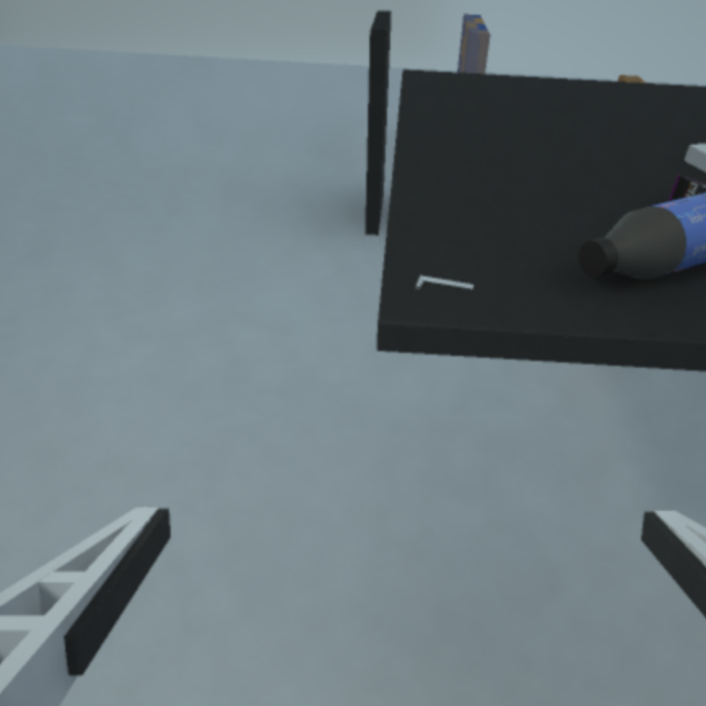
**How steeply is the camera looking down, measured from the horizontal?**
38 degrees

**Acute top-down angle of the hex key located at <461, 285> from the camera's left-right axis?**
17 degrees

